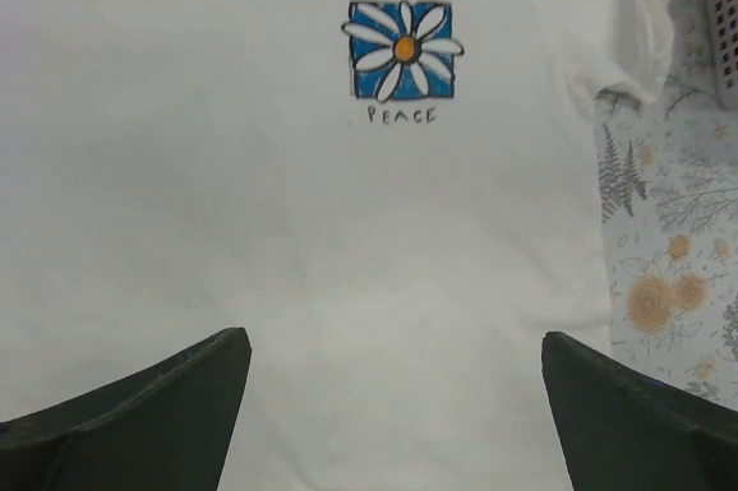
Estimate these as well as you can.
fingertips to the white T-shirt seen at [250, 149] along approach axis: 0.190m
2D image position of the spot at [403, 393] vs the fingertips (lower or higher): lower
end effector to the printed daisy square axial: 0.266m
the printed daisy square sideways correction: 0.004m right
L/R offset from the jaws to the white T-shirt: 0.095m left
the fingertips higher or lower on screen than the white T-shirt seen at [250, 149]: lower
